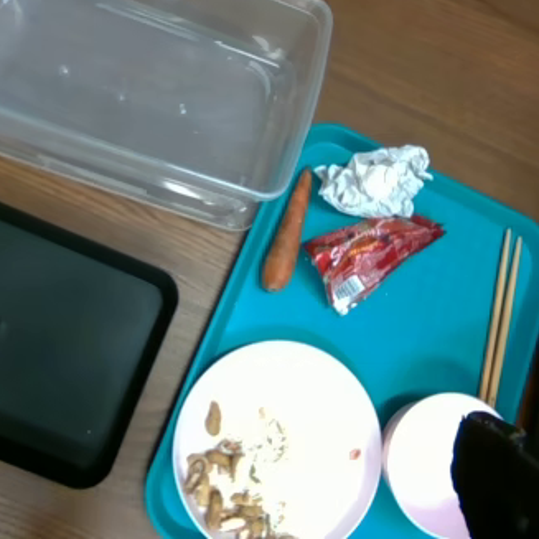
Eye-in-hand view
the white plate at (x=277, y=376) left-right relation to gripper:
right
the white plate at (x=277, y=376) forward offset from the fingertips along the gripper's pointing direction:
31.1 centimeters
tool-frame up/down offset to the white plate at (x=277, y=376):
24.7 centimeters down
